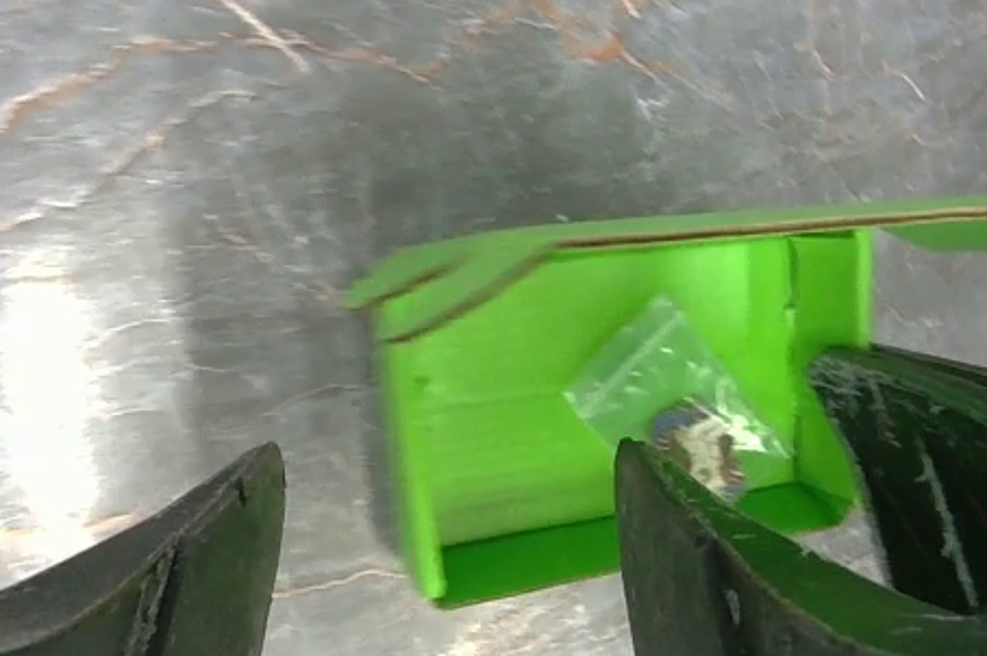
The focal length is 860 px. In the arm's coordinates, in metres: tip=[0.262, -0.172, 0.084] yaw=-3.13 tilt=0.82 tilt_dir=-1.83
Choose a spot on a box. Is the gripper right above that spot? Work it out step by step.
Box: pixel (477, 385)
Where the gripper would land: (374, 411)
Offset right in the image: about 0.027 m
Offset up in the image: about 0.005 m
Image right, in the arm's axes = (cos(yaw), sin(yaw)) = (cos(-3.13), sin(-3.13)) = (-1.000, -0.012)
Image up, in the arm's axes = (-sin(yaw), cos(yaw)) = (0.012, -1.000)
Move = offset right * image right + offset up * image up = 0.027 * (-1.000, -0.012) + 0.005 * (0.012, -1.000) = (-0.027, -0.005) m
Target = tip + move = (0.262, -0.172) + (-0.027, -0.005) = (0.235, -0.177) m
Length of the move = sqrt((-0.027)^2 + (-0.005)^2) = 0.027 m
Lined up (within 0.02 m)? 0.027 >= 0.02, so no
